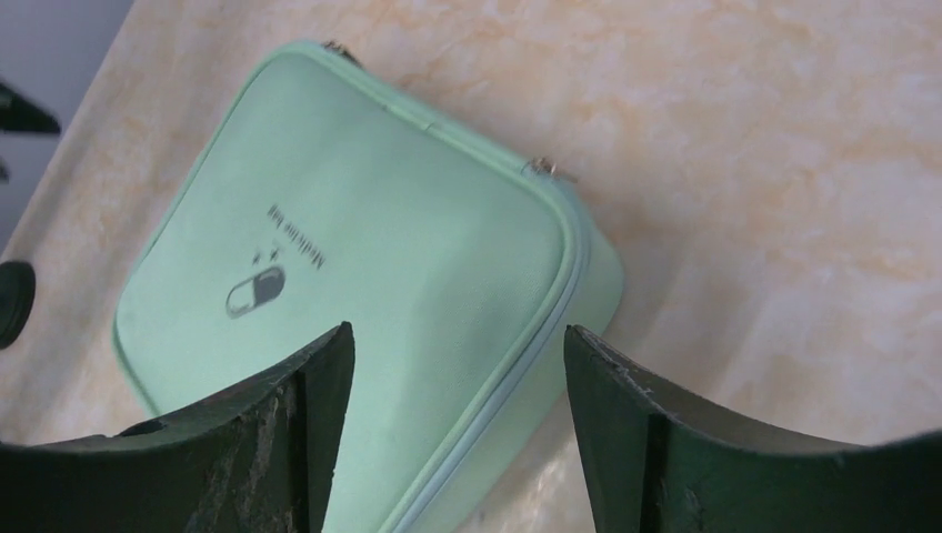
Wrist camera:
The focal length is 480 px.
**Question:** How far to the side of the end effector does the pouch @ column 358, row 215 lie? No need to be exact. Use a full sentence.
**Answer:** The side-to-side move that centers the gripper on the pouch @ column 358, row 215 is 5 cm to the left.

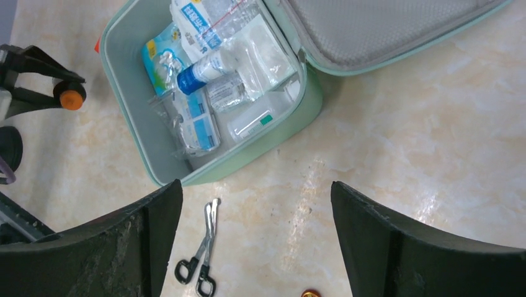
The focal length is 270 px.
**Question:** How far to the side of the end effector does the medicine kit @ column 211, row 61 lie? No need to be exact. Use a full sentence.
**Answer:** The side-to-side move that centers the gripper on the medicine kit @ column 211, row 61 is 6 cm to the left.

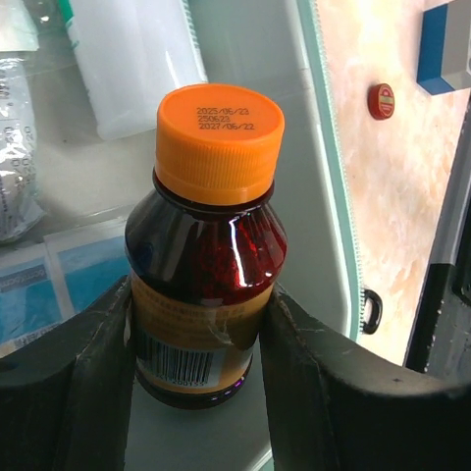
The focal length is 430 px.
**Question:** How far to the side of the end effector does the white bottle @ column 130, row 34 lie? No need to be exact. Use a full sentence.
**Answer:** The side-to-side move that centers the gripper on the white bottle @ column 130, row 34 is 2 cm to the left.

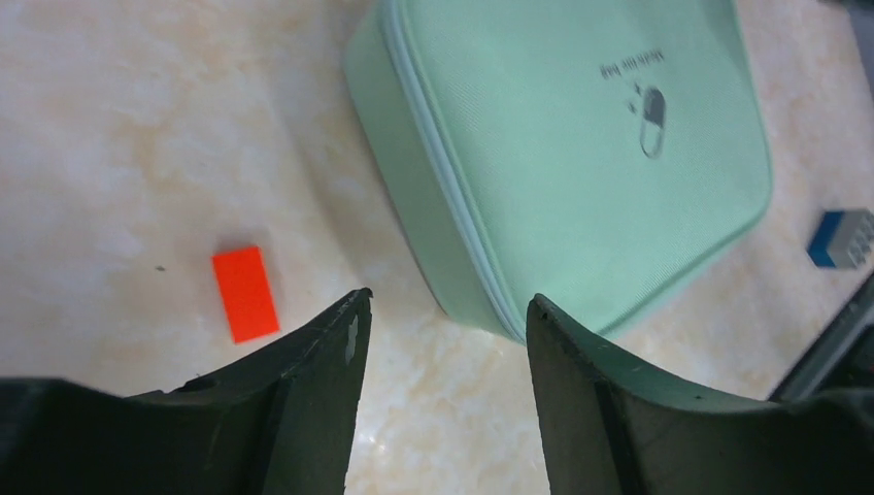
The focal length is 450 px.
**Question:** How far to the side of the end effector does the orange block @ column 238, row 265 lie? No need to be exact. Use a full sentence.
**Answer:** The side-to-side move that centers the gripper on the orange block @ column 238, row 265 is 11 cm to the left.

